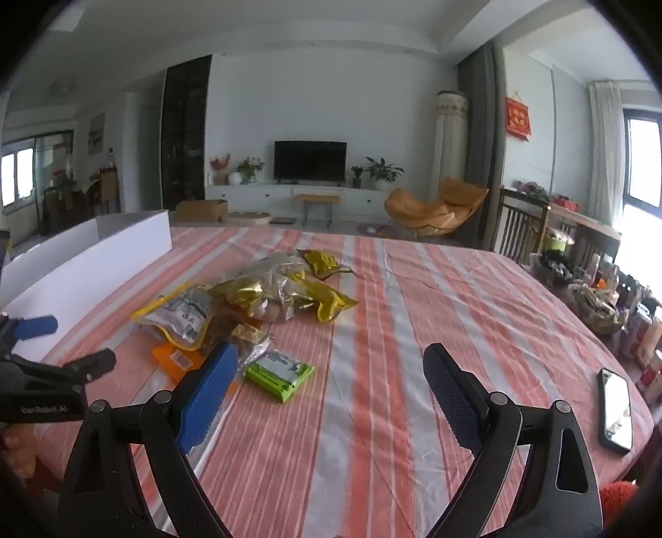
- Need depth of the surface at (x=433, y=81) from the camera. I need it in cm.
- 229 cm
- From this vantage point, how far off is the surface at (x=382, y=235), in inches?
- 95 in
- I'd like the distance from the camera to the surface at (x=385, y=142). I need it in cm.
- 272 cm
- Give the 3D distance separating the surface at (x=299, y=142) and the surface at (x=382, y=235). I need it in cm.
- 158 cm
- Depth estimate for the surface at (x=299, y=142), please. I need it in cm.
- 283 cm
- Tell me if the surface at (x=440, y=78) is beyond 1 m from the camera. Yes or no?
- yes
